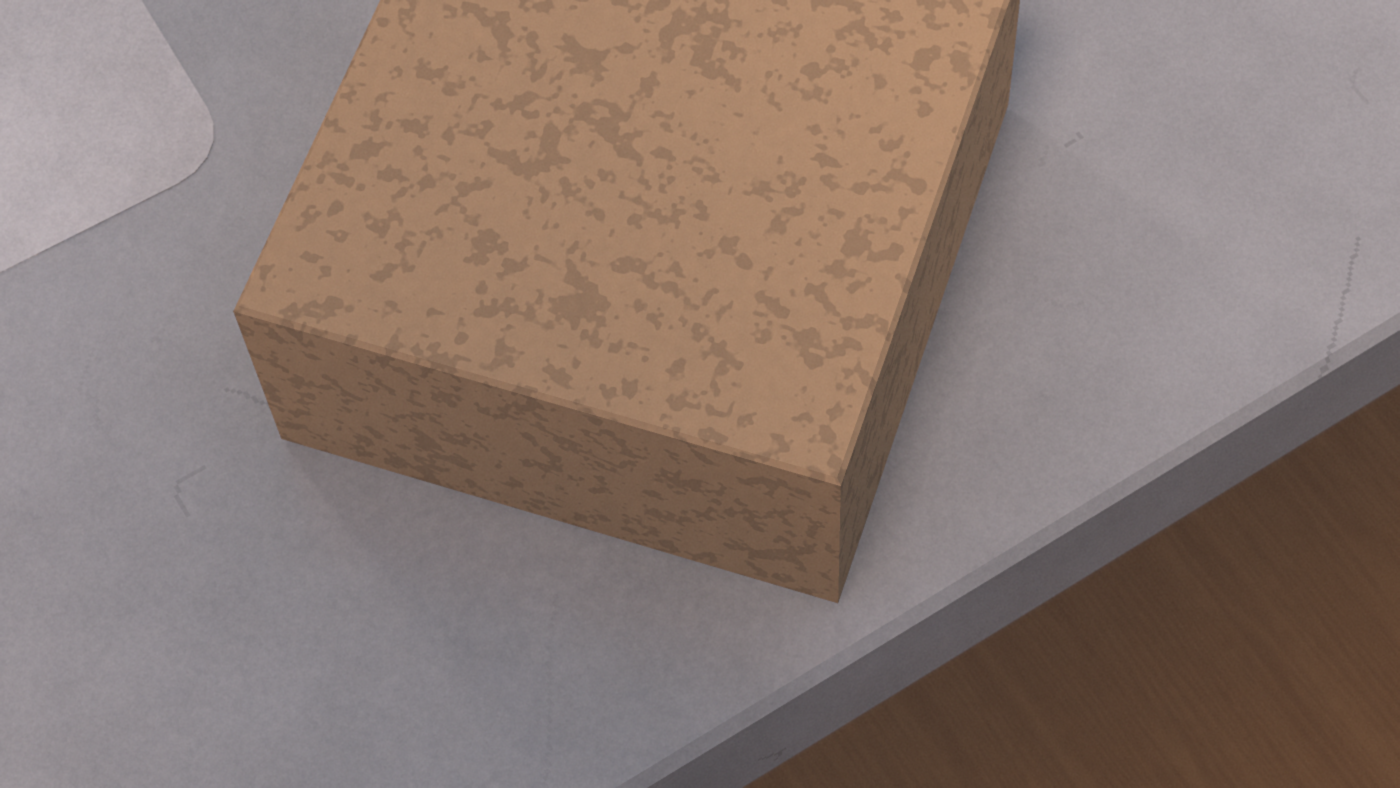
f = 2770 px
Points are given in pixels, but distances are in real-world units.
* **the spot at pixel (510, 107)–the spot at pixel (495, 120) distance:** 0.003 metres
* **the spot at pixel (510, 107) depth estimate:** 0.432 metres
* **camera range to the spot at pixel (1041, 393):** 0.455 metres
